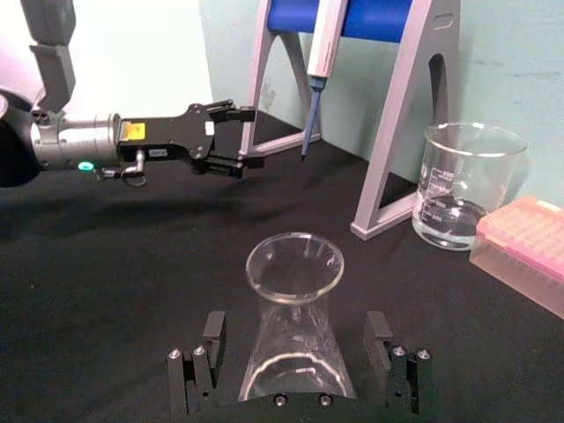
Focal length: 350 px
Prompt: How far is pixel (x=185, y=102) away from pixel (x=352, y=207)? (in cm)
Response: 78.6

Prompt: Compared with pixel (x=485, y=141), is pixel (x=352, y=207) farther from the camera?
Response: yes

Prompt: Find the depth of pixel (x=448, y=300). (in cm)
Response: 32.2

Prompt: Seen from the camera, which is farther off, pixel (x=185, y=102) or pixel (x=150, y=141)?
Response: pixel (x=185, y=102)

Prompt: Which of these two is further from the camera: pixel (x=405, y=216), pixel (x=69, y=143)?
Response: pixel (x=405, y=216)

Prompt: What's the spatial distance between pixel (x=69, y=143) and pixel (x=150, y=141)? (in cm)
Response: 7.5

